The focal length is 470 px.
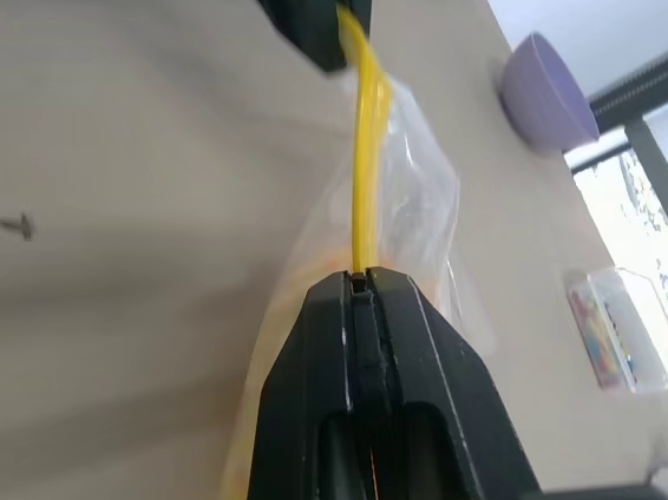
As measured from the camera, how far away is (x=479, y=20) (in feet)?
1.704

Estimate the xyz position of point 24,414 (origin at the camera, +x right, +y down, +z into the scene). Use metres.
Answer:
(-0.075, 0.040, 0.110)

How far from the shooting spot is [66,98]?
5.61 inches

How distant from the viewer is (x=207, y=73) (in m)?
0.190

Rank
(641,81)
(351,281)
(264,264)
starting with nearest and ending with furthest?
(351,281)
(264,264)
(641,81)

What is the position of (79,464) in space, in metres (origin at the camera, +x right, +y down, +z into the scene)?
(-0.064, 0.054, 0.115)

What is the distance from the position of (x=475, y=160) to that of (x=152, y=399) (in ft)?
1.006

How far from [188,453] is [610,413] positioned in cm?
38.1

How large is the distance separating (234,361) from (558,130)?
38.4cm

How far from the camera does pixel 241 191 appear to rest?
0.183 m

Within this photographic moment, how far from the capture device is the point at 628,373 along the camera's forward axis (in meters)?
0.388

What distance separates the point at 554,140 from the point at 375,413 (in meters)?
0.435

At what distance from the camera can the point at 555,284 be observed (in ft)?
1.320

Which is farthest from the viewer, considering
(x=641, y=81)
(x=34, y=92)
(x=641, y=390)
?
(x=641, y=81)

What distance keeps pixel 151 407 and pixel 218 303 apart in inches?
1.59

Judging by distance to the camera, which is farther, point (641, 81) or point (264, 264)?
point (641, 81)

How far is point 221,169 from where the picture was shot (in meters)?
0.179

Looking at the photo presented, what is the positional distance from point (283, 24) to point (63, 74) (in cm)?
7.3

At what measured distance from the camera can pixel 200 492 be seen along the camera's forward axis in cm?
13.4

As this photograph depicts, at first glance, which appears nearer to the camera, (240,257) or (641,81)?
(240,257)

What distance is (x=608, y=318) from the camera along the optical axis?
0.403m

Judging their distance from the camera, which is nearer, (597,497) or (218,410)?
(597,497)

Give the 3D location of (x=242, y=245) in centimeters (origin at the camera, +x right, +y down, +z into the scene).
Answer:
(-3.4, -0.2, 17.4)
